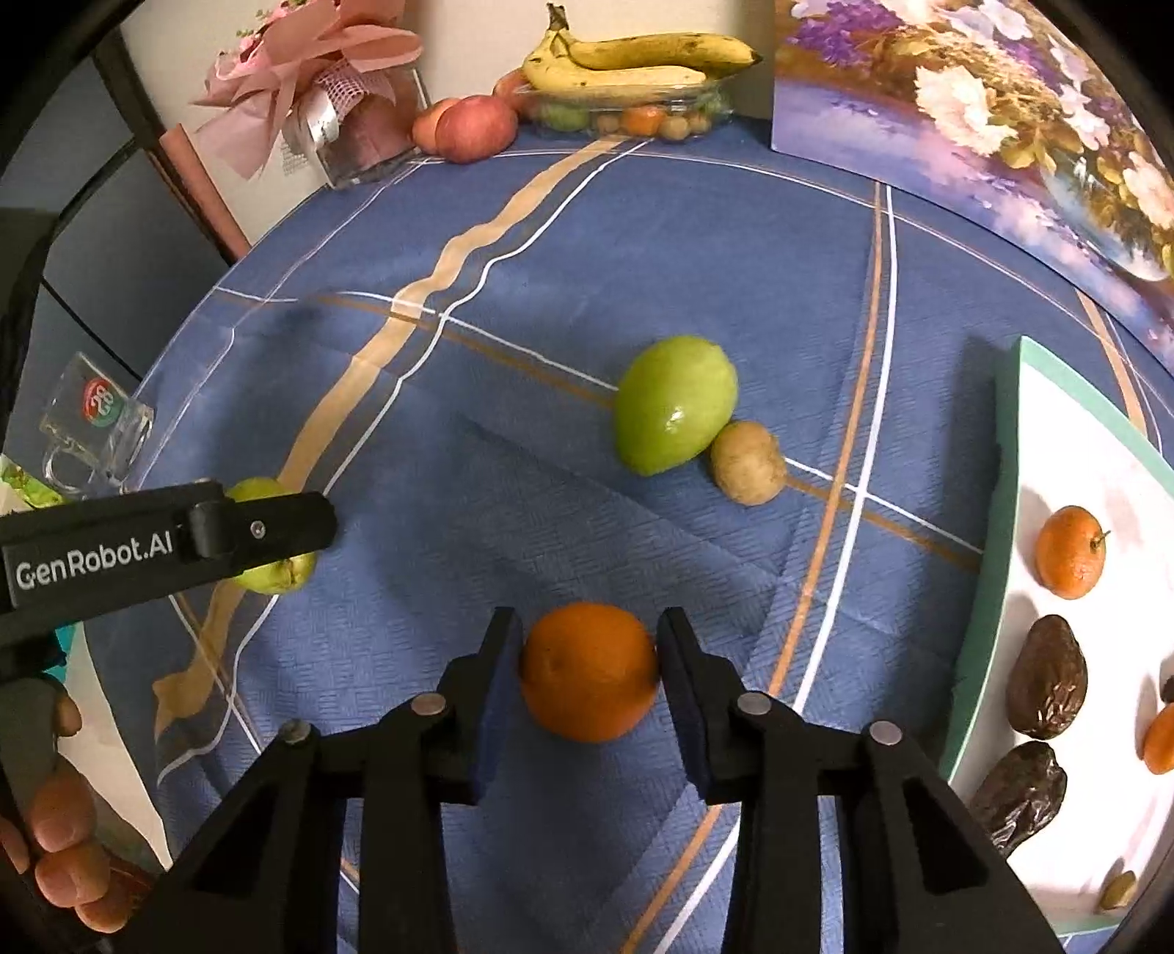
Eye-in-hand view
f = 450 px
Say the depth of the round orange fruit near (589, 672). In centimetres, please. 10.1cm.
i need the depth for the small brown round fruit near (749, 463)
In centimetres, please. 12.8cm.
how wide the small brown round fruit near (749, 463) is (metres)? 0.026m.
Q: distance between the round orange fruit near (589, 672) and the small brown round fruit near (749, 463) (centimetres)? 7.6cm.
